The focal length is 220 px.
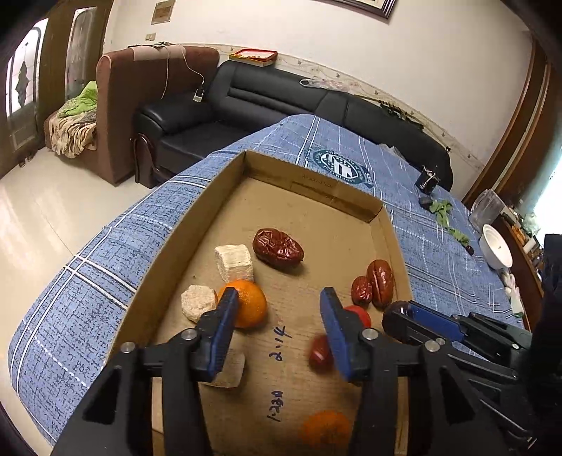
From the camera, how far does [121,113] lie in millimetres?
847

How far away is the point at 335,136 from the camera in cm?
53.4

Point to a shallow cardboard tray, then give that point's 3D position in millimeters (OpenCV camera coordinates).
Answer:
(225, 182), at (-58, -56, 220)

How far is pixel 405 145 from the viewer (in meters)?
1.113

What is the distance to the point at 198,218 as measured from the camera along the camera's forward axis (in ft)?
0.575

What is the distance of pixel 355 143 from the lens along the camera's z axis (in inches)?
22.11

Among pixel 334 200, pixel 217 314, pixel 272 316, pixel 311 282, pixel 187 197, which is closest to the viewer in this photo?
pixel 217 314

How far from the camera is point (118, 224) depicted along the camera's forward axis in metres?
0.163

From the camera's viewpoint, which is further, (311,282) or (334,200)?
(334,200)

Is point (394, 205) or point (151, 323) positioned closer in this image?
point (151, 323)

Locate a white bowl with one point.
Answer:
(497,251)

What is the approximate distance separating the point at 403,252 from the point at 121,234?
1.128 feet

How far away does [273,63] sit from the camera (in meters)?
1.220

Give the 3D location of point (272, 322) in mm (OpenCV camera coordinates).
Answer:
(-6, 64, 153)

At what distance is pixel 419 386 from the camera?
52 mm

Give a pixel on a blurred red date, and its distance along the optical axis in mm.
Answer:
(320,353), 131 mm

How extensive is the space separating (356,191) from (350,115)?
1.138m

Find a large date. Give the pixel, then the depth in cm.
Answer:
[278,248], 17.5 cm

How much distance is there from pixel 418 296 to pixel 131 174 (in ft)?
5.542

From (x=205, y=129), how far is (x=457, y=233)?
1.349m

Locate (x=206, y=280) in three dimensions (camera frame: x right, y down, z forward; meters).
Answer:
(-0.058, 0.035, 0.160)
